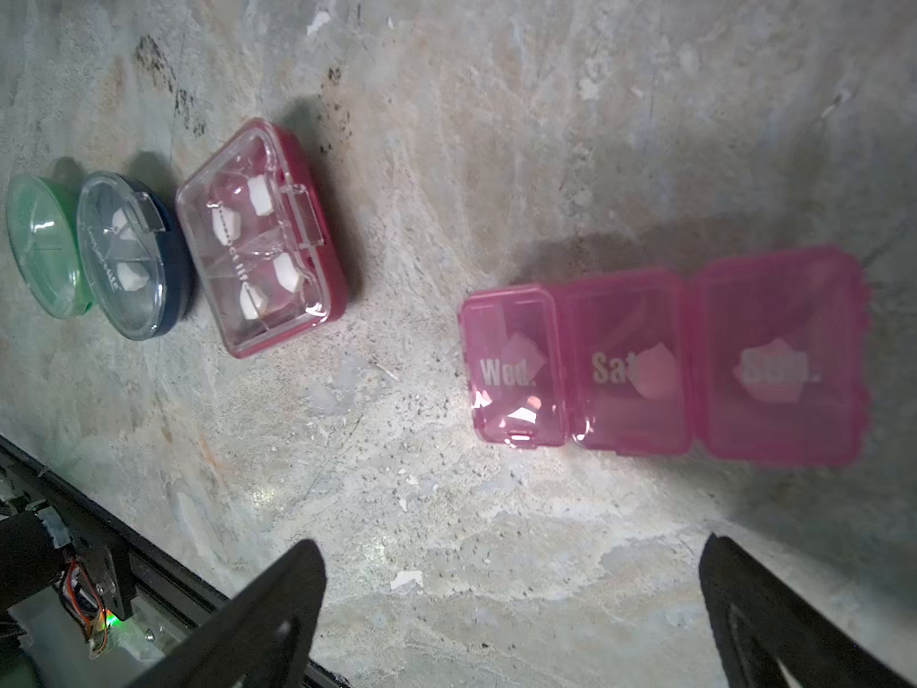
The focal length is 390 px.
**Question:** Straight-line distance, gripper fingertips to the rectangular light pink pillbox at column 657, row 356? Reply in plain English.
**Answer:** Measured at the fingertips, my distance to the rectangular light pink pillbox at column 657, row 356 is 6.0 cm.

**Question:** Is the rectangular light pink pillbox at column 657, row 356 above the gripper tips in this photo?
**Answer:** Yes.

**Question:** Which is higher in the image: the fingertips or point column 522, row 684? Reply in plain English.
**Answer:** In the image, the fingertips appear higher than point column 522, row 684.

